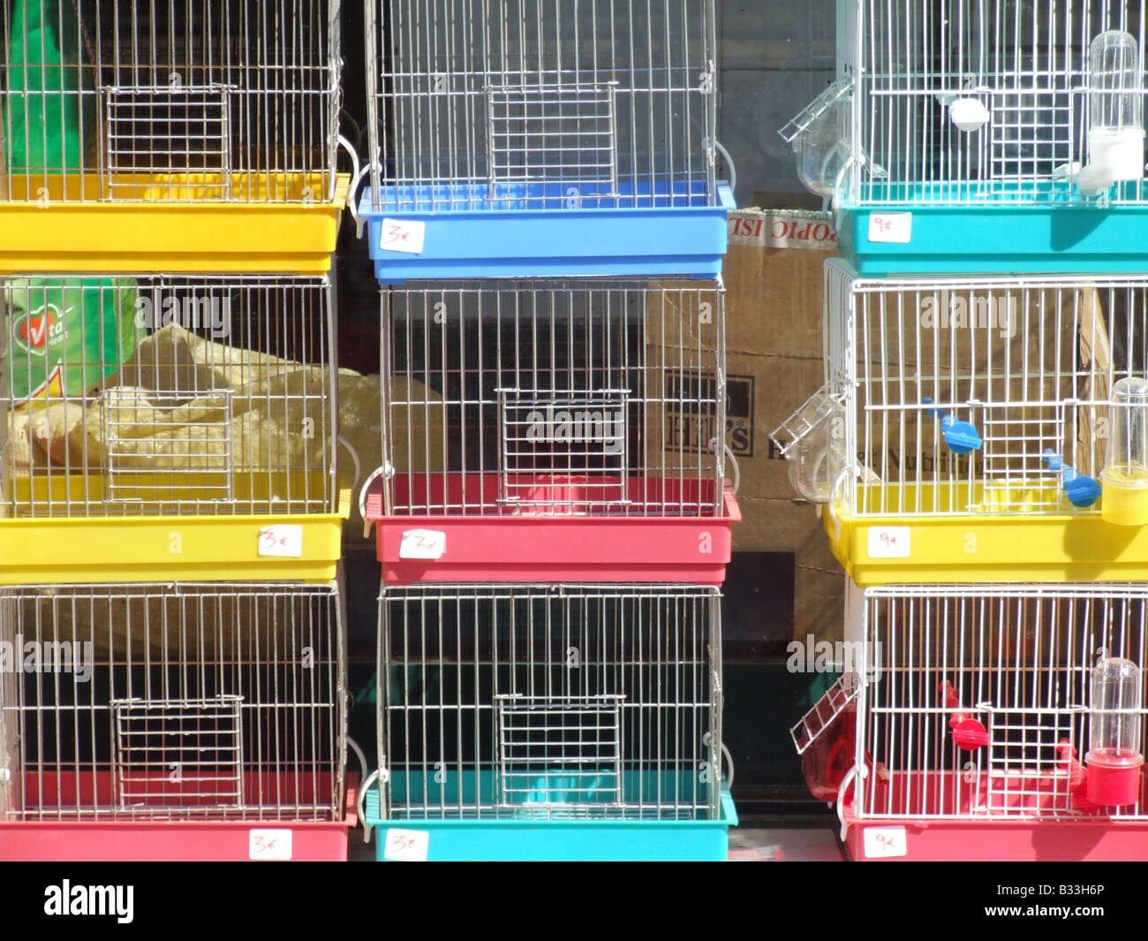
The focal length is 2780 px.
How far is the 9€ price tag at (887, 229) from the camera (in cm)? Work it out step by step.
Opposite edges: (868, 227), (911, 227)
Real size ≈ 7.2 cm
Size in pixels = 911 − 868 = 43 px
Distance from the camera = focal length × real size ÷ size in pixels = 2780 × 7.2 ÷ 43 = 465.5 cm
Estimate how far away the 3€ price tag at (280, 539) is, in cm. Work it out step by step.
Opposite edges: (258, 541), (302, 541)
Real size ≈ 7.6 cm
Size in pixels = 302 − 258 = 44 px
Distance from the camera = focal length × real size ÷ size in pixels = 2780 × 7.6 ÷ 44 = 480.2 cm
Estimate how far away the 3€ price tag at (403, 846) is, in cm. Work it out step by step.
Opposite edges: (383, 845), (429, 845)
Real size ≈ 8.0 cm
Size in pixels = 429 − 383 = 46 px
Distance from the camera = focal length × real size ÷ size in pixels = 2780 × 8.0 ÷ 46 = 483.5 cm
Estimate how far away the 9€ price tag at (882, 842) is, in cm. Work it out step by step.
Opposite edges: (863, 842), (907, 842)
Real size ≈ 7.6 cm
Size in pixels = 907 − 863 = 44 px
Distance from the camera = focal length × real size ÷ size in pixels = 2780 × 7.6 ÷ 44 = 480.2 cm
